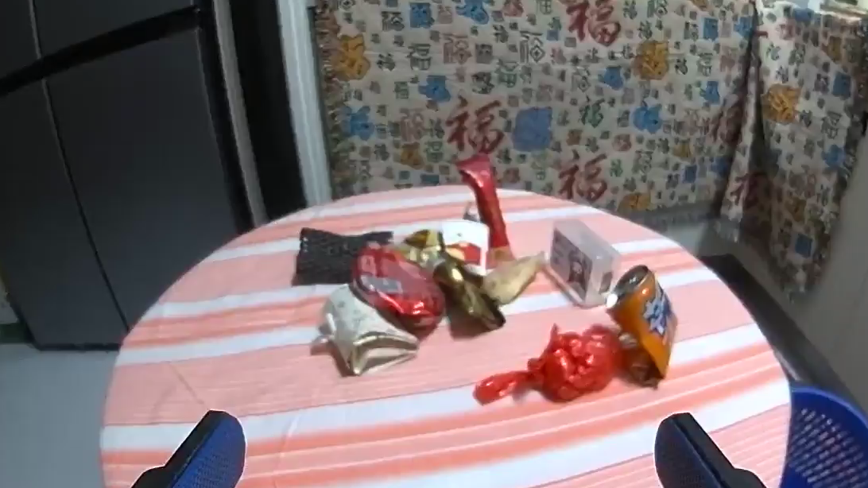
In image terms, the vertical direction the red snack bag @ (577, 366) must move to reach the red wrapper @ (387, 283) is up.
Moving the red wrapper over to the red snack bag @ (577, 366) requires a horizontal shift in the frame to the right.
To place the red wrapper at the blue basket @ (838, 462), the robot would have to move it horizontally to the right in the image.
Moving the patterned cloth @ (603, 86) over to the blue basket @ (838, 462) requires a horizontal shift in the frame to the right.
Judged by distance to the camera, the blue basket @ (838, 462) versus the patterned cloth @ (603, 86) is closer.
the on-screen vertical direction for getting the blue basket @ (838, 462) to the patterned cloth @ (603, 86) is up
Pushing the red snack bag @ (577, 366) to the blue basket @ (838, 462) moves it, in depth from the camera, farther
